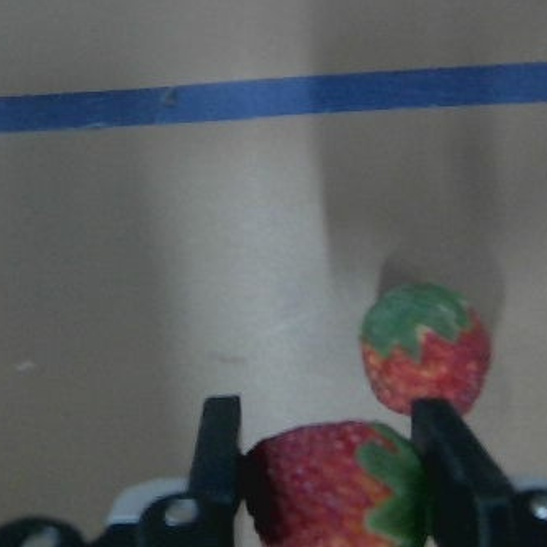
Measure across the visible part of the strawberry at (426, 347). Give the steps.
Real size ~ 3.0 cm
Edges: (362, 350), (488, 346)
Size in pixels = sqrt((488 - 362)**2 + (350 - 346)**2) = 126 px
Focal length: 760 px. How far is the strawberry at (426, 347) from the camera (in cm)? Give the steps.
Distance = focal length * real size / size in pixels = 760 * 3.0 / 126 = 18.1 cm
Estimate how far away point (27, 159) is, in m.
0.21
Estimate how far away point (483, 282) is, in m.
0.20
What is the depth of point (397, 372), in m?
0.18
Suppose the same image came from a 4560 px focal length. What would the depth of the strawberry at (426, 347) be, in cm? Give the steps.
Distance = focal length * real size / size in pixels = 4560 * 3.0 / 126 = 108.6 cm
